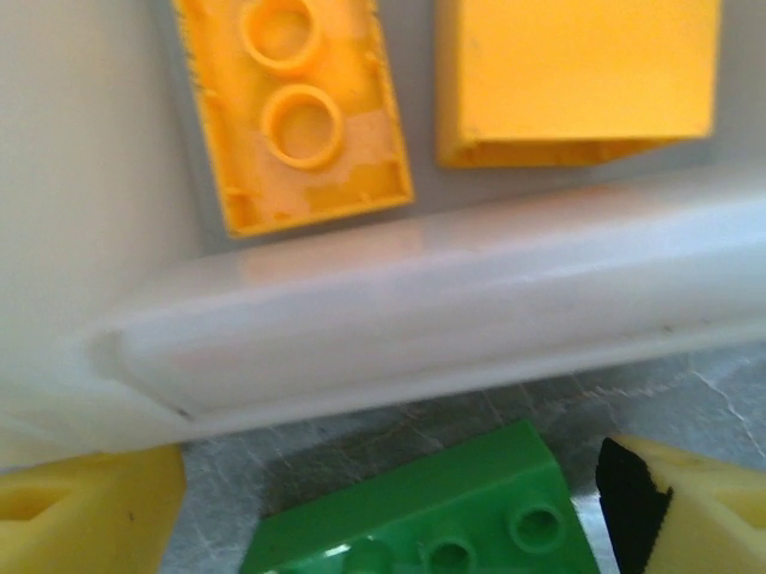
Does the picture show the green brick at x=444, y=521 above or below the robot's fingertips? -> below
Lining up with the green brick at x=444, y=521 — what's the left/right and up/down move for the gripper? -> 1.1 centimetres to the right / 0.1 centimetres down
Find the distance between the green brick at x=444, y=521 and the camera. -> 8.2 centimetres
